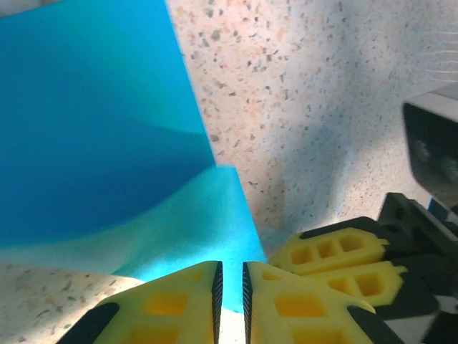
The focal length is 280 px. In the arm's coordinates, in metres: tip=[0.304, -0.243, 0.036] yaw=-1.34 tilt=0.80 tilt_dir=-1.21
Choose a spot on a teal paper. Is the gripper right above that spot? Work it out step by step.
Teal paper: at (109, 172)
Where the gripper would land: (192, 245)
Error right in the picture ≈ -0.026 m
Error up in the picture ≈ 0.037 m
Picture right, in the arm's axes = (cos(yaw), sin(yaw)) = (cos(-1.34), sin(-1.34)) = (0.229, -0.973)
Picture up, in the arm's axes = (-sin(yaw), cos(yaw)) = (0.973, 0.229)
Move = error right · picture right + error up · picture up = -0.026 · (0.229, -0.973) + 0.037 · (0.973, 0.229) = (0.030, 0.034) m
Target = tip + move = (0.304, -0.243) + (0.030, 0.034) = (0.334, -0.209) m
Distance to move = √(0.030² + 0.034²) = 0.045 m
Lined up (within 0.02 m)? 0.045 ≥ 0.02, so no
